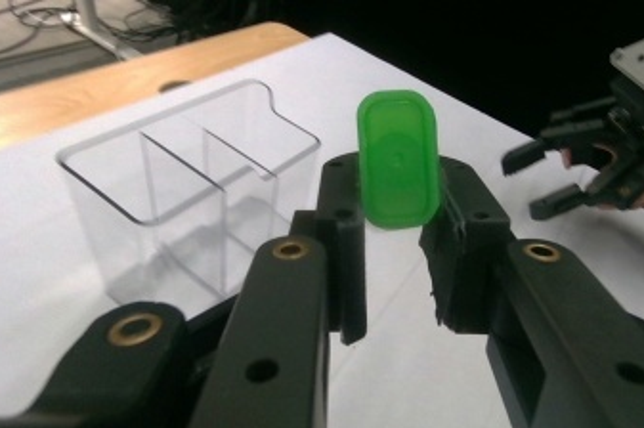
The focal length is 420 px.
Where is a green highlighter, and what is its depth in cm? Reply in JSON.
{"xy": [400, 169], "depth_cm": 9.2}
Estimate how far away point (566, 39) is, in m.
0.85
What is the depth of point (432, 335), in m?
0.29
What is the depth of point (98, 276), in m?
0.26
